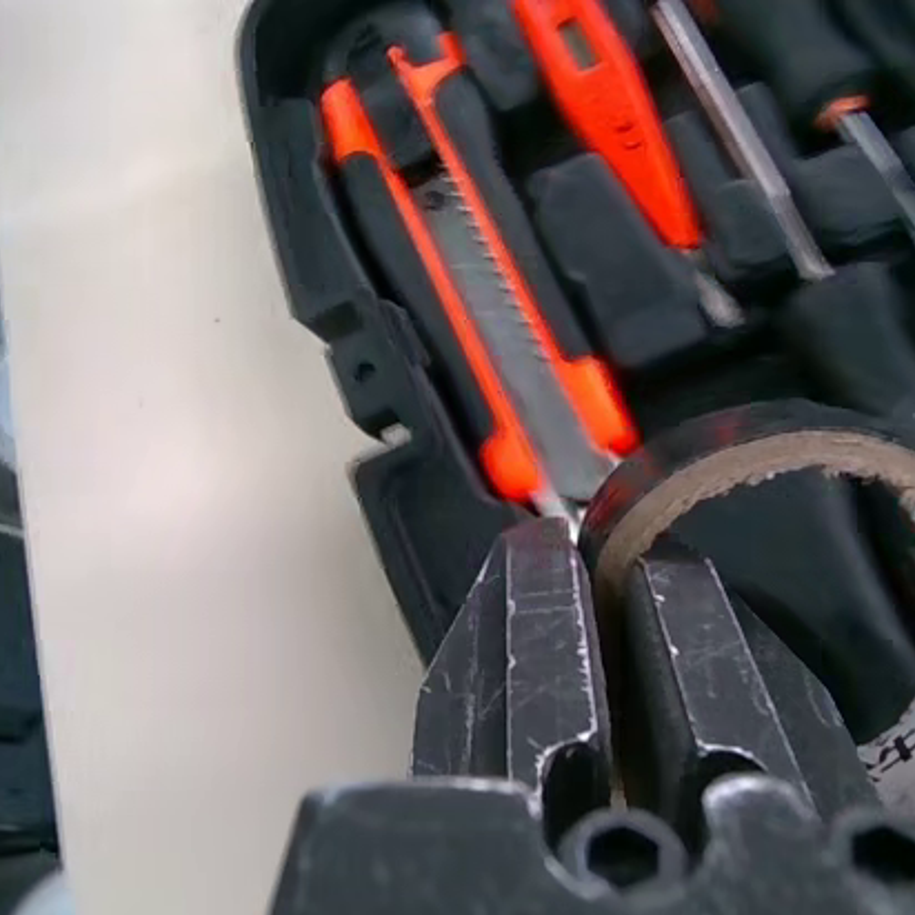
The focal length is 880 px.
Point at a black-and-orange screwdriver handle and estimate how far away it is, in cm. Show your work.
Position in the image: (589, 67)
Opposite edges: (580, 137), (652, 101)
Span in pixels = √((652 − 580)² + (137 − 101)²) = 80 px
Real span ≈ 1.6 cm
Distance from the camera = focal length × real span / span in pixels = 880 × 1.6 / 80 = 17.6 cm
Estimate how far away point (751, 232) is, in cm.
17.1
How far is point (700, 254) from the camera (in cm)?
17.3
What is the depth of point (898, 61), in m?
0.172
